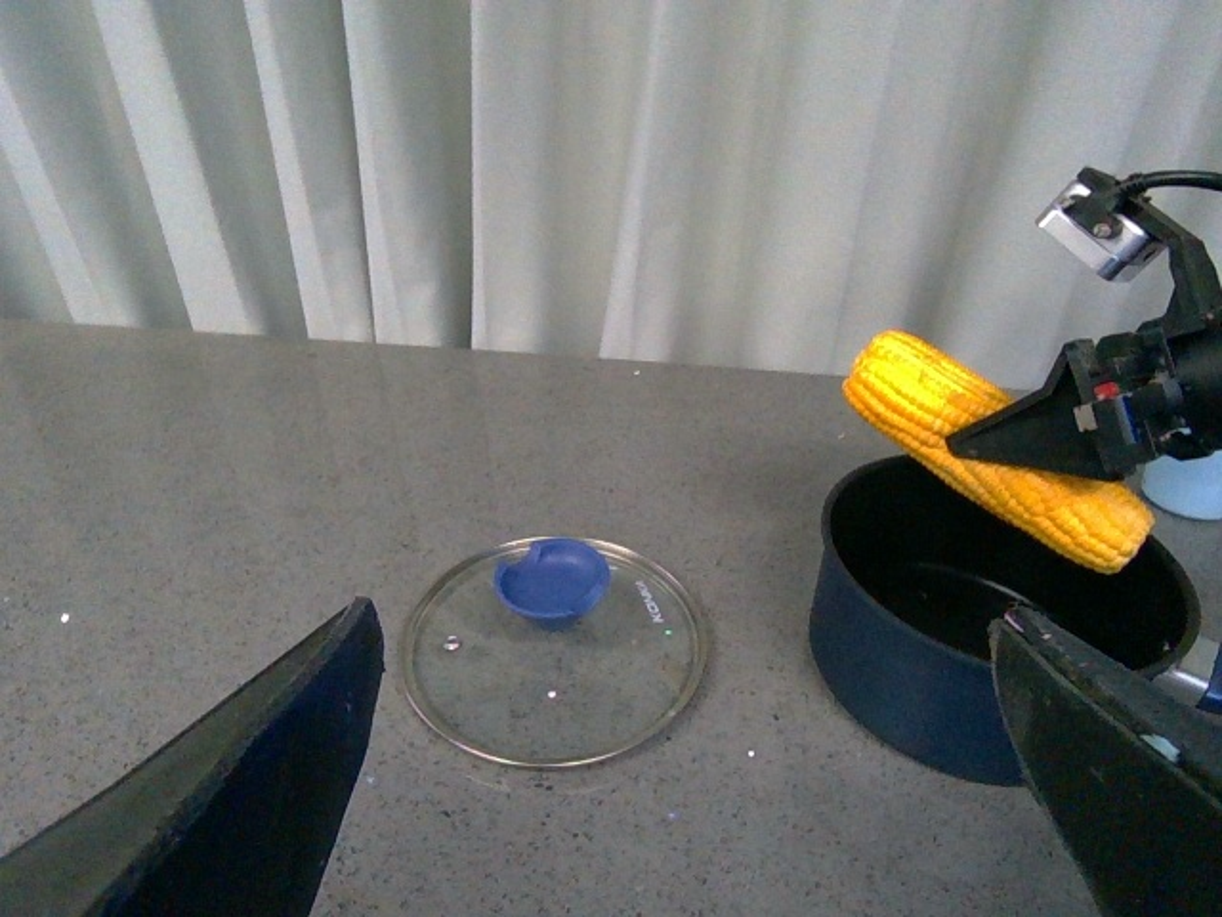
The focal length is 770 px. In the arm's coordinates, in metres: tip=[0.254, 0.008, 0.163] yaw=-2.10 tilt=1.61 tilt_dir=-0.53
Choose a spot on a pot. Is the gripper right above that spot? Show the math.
Pot: at (917, 652)
Where the gripper would land: below the image
Gap right in the image ≈ 0.130 m
Gap up in the image ≈ 0.174 m
Image right, in the arm's axes = (cos(yaw), sin(yaw)) = (cos(-2.10), sin(-2.10)) = (-0.505, -0.863)
Image up, in the arm's axes = (-sin(yaw), cos(yaw)) = (0.863, -0.505)
Move = gap right * image right + gap up * image up = 0.130 * (-0.505, -0.863) + 0.174 * (0.863, -0.505) = (0.085, -0.200) m
Goal = tip + move = (0.254, 0.008) + (0.085, -0.200) = (0.339, -0.192) m
Distance to move = sqrt(0.085^2 + (-0.200)^2) = 0.217 m
Lined up (within 0.02 m)? 0.217 >= 0.02, so no
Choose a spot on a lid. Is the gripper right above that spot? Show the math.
Lid: at (554, 652)
Where the gripper would land: below the image
Gap right in the image ≈ -0.032 m
Gap up in the image ≈ 0.247 m
Image right, in the arm's axes = (cos(yaw), sin(yaw)) = (cos(-2.10), sin(-2.10)) = (-0.505, -0.863)
Image up, in the arm's axes = (-sin(yaw), cos(yaw)) = (0.863, -0.505)
Move = gap right * image right + gap up * image up = -0.032 * (-0.505, -0.863) + 0.247 * (0.863, -0.505) = (0.229, -0.097) m
Goal = tip + move = (0.254, 0.008) + (0.229, -0.097) = (0.483, -0.089) m
Distance to move = sqrt(0.229^2 + (-0.097)^2) = 0.249 m
Lined up (within 0.02 m)? 0.249 >= 0.02, so no
